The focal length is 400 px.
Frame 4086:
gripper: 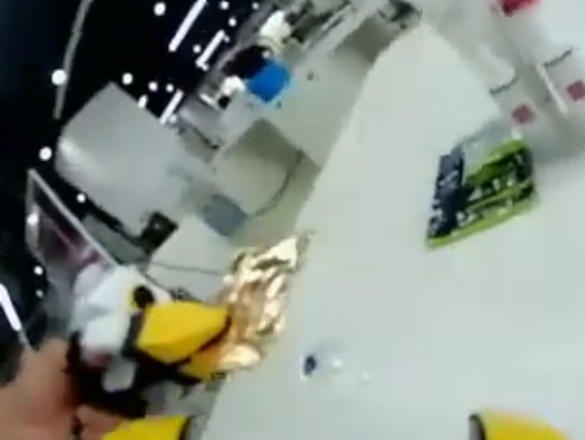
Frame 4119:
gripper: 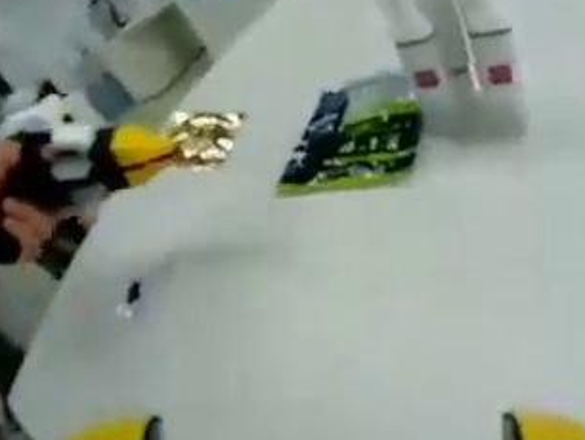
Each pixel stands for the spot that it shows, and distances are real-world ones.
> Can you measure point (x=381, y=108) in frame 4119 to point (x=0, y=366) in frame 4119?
~160.9 centimeters
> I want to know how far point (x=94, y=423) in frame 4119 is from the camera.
~26.7 centimeters
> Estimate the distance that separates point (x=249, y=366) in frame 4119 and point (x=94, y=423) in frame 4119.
~16.0 centimeters
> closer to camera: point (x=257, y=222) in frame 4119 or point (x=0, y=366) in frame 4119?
point (x=257, y=222) in frame 4119
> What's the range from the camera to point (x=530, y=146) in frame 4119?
~23.2 centimeters
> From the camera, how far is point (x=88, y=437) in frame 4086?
~21.0 centimeters
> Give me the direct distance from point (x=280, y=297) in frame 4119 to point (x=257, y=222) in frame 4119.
~8.2 centimeters
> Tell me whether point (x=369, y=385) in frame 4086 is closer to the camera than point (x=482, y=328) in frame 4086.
no
